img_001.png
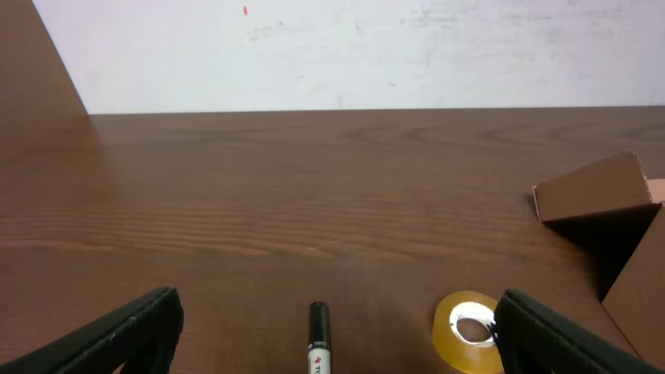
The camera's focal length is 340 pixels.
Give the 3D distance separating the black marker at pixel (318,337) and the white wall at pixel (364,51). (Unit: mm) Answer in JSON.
{"estimate_mm": 450}
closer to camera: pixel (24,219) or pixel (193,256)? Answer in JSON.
{"estimate": "pixel (193,256)"}
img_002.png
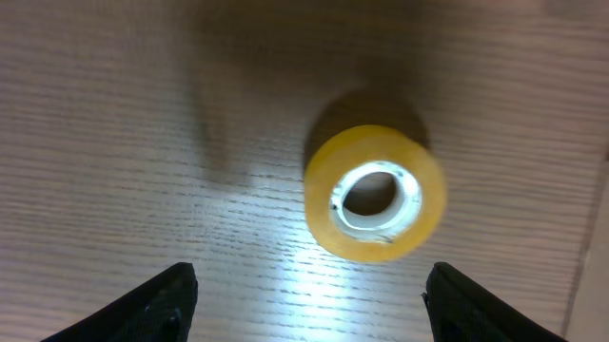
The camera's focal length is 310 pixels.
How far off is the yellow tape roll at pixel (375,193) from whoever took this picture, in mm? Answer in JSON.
{"estimate_mm": 139}
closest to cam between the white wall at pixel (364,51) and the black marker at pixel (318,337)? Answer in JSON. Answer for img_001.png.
{"estimate": "black marker"}
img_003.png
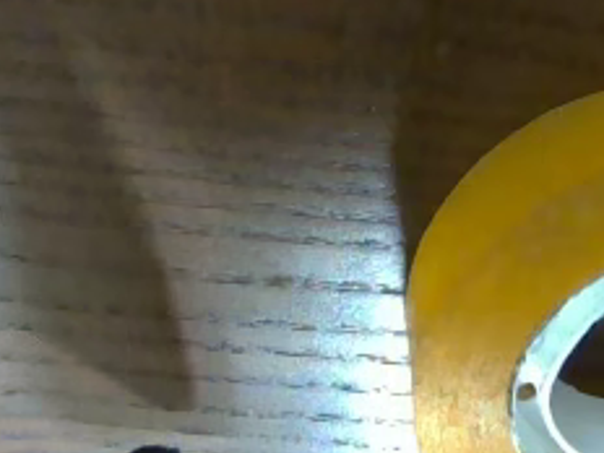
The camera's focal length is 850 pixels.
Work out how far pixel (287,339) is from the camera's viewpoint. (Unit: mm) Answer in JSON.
{"estimate_mm": 106}
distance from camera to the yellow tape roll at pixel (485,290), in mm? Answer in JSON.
{"estimate_mm": 81}
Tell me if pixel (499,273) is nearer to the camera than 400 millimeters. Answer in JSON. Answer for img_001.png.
{"estimate": true}
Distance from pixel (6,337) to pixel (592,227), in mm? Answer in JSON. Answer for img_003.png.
{"estimate_mm": 71}
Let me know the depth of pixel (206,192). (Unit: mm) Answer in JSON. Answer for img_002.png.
{"estimate_mm": 136}
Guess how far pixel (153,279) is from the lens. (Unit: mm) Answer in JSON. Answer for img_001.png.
{"estimate_mm": 309}
